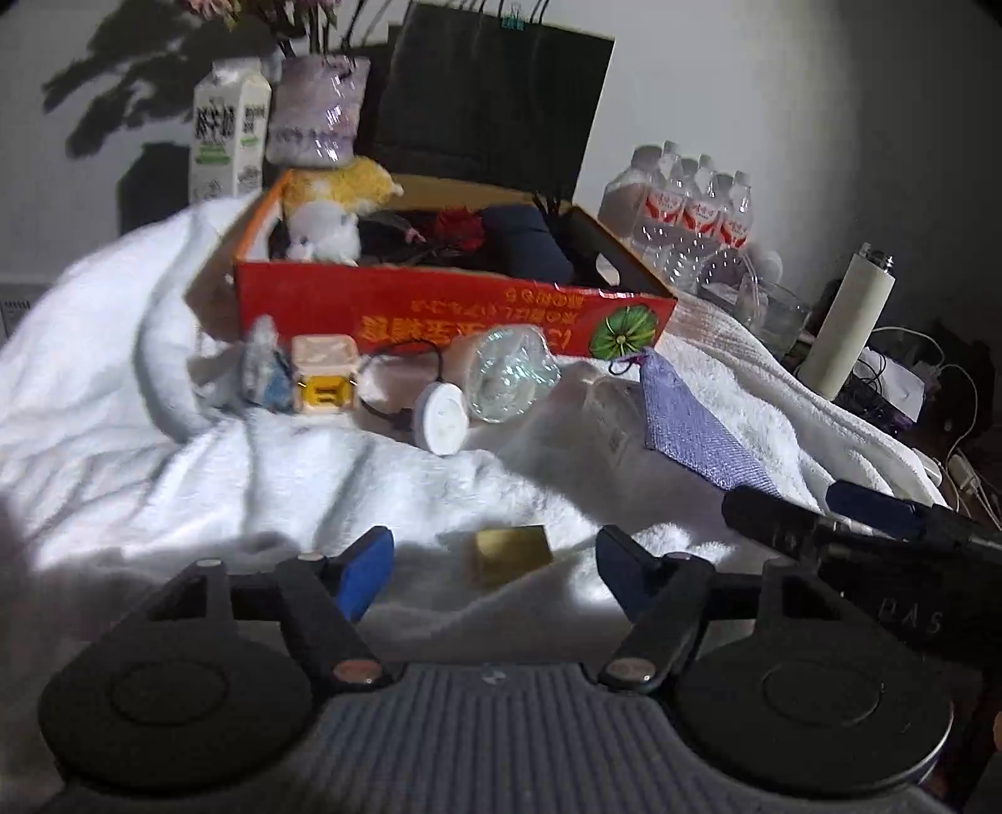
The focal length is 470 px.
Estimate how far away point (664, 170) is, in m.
0.580
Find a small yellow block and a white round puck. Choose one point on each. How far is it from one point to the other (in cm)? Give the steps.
Small yellow block: at (511, 555), depth ≈ 18.9 cm
White round puck: at (443, 418), depth ≈ 24.5 cm
Difference in the image plane ≈ 6.6 cm
Depth difference = 24.5 - 18.9 = 5.6 cm
Straight-line distance = √(difference in the image plane² + depth difference²) = √(6.6² + 5.6²) = 8.7 cm
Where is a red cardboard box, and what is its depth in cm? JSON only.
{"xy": [451, 317], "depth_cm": 30.6}
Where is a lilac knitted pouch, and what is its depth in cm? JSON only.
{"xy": [689, 426], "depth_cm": 21.8}
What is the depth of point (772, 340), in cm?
42.8
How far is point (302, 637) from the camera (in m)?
0.066
